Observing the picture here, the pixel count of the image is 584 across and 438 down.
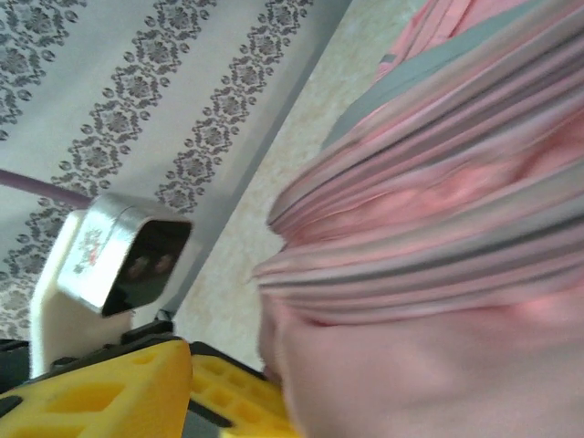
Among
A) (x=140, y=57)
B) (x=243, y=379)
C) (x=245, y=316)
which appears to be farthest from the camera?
(x=140, y=57)

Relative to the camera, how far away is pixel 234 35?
0.576 m

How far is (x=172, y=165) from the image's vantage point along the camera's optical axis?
22.80 inches

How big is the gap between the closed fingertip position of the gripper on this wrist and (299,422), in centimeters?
5.5

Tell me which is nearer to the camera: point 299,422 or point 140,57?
point 299,422

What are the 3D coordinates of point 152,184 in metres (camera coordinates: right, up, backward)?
(-0.223, 0.061, -0.572)

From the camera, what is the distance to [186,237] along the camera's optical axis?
0.165 metres

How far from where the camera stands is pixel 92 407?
0.233 ft

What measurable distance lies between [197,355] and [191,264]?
1.634ft

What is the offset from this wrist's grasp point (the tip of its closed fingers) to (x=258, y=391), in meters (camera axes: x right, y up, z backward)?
(-0.015, -0.036, -0.058)

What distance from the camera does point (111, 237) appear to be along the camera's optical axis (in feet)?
0.425

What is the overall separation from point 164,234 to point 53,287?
0.147 ft

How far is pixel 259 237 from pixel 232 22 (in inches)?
13.94

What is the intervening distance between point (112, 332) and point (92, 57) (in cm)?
46.9

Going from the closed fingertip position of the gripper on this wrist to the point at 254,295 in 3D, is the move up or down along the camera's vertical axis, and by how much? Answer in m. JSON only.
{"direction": "down", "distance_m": 0.053}

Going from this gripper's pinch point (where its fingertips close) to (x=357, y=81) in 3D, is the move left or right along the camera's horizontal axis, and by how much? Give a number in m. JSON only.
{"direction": "right", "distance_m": 0.086}

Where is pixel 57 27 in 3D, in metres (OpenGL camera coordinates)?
(-0.306, 0.254, -0.462)

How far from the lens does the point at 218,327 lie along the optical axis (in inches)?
18.35

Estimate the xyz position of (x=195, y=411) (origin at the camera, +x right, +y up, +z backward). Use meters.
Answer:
(-0.033, -0.065, -0.123)

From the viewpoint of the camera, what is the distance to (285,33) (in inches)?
24.27

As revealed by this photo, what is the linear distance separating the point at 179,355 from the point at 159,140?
535mm

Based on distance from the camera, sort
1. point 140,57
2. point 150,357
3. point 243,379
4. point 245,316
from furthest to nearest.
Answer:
point 140,57 → point 245,316 → point 243,379 → point 150,357

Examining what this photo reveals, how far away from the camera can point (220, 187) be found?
2.062 feet

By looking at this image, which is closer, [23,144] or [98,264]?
[98,264]

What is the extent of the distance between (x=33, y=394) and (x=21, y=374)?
110 mm

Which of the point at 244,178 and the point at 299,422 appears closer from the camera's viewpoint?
the point at 299,422

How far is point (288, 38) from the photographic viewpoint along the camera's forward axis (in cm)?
62.2
